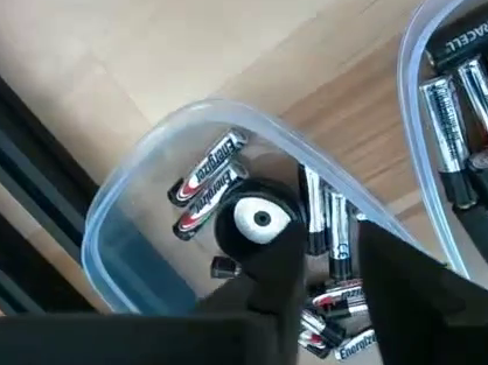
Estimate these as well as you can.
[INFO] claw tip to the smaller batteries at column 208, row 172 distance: 83mm.
